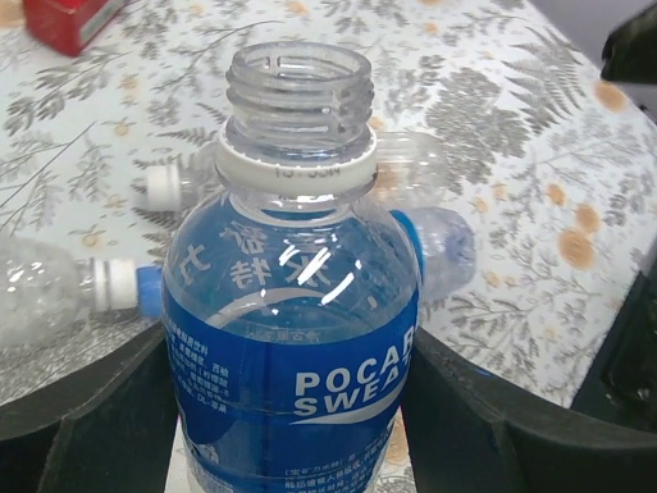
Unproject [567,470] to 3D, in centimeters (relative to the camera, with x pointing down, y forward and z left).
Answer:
(2.4, 5.5, -2.6)

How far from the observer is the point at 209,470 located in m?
0.116

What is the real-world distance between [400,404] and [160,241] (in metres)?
0.253

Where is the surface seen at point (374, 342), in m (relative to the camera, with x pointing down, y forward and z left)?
(0.019, 0.100, -0.009)

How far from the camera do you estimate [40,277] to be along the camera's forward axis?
0.855 ft

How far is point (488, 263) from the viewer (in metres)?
0.436

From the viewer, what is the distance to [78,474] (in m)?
0.073

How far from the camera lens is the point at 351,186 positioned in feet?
0.317

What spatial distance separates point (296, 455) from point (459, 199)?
14.67 inches

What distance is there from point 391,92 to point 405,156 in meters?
0.066

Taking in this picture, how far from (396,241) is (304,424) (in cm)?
4.4

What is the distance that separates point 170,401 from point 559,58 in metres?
0.591

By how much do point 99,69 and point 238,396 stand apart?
35.1 centimetres

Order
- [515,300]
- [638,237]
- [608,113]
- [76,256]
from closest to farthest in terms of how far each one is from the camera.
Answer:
[76,256] → [515,300] → [638,237] → [608,113]

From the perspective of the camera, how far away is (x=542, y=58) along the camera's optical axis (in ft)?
1.853

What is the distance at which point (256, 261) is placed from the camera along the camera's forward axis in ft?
0.315

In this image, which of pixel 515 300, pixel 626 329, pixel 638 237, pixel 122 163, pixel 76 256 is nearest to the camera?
pixel 76 256

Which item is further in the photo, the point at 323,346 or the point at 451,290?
the point at 451,290

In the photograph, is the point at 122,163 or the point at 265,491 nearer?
the point at 265,491

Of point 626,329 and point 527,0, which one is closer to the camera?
point 626,329

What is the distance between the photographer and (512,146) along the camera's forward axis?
49.8 cm

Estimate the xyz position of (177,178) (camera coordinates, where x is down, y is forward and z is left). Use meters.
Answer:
(-0.044, 0.320, 0.097)

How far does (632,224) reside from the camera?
1.705 ft
